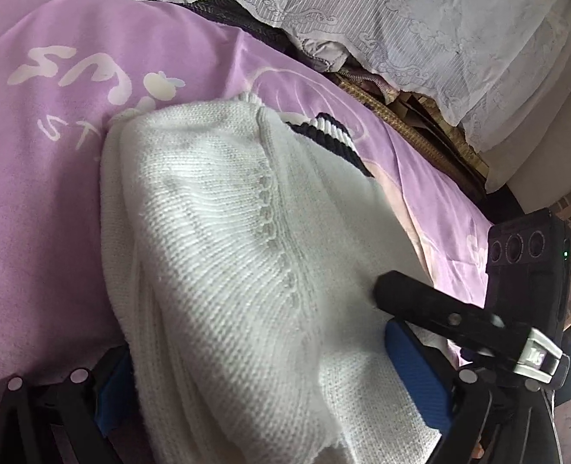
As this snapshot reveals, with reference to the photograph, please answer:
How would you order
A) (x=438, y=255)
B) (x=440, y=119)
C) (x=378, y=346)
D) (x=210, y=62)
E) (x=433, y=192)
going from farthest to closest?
(x=440, y=119)
(x=433, y=192)
(x=438, y=255)
(x=210, y=62)
(x=378, y=346)

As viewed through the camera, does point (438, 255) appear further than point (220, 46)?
Yes

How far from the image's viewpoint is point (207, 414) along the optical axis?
68 mm

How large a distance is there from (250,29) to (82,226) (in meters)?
0.472

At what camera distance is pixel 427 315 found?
0.320 feet

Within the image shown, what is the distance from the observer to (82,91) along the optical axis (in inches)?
4.48

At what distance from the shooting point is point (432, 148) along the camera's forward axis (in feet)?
1.920

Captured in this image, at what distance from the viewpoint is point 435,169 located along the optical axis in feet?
1.362

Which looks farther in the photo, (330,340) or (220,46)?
(220,46)

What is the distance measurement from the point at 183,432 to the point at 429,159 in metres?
0.733

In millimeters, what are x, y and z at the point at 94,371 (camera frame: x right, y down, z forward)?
(-63, 45, 62)

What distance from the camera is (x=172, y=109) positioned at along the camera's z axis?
4.72 inches

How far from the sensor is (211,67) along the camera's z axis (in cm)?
21.7

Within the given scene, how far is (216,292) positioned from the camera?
0.252 ft

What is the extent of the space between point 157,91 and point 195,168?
0.397ft

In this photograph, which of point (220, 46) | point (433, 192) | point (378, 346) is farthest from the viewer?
point (433, 192)

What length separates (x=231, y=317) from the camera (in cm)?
7.4

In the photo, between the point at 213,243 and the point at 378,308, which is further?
the point at 378,308

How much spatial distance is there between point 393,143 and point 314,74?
0.149m

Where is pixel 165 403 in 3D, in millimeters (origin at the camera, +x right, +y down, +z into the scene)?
(-40, 57, 69)

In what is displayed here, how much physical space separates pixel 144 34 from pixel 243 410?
0.301 meters

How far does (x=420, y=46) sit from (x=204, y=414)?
23.62 inches

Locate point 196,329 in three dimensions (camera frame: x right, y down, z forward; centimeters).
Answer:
(-2.5, 2.8, 6.9)
